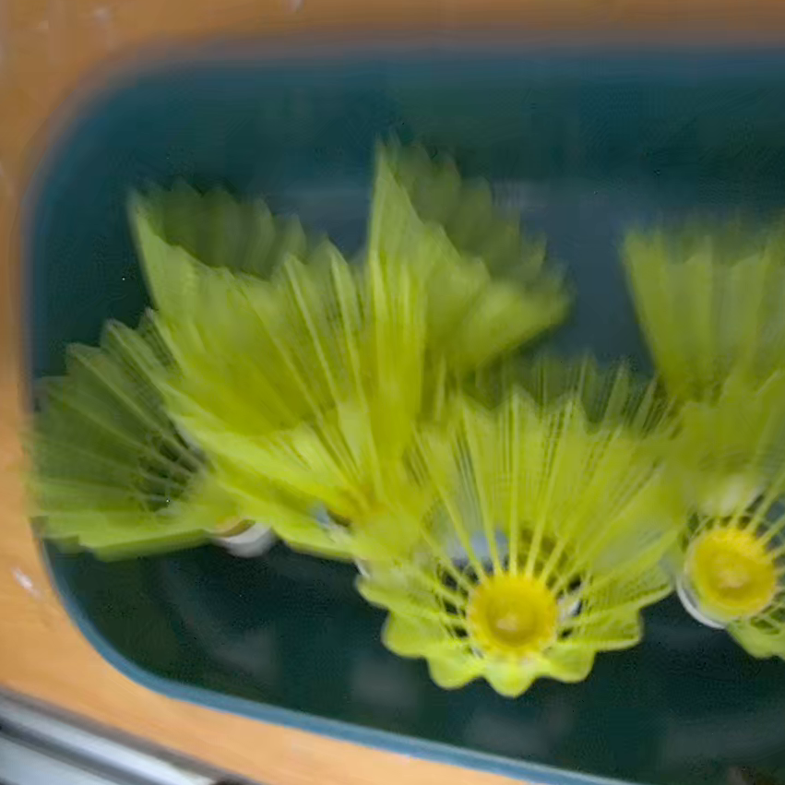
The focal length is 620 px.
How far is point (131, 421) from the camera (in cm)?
18.7
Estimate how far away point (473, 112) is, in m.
0.159
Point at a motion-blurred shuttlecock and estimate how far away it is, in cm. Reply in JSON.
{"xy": [531, 573], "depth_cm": 14.3}
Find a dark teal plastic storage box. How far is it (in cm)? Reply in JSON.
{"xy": [612, 135], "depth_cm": 16.4}
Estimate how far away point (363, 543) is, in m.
0.148
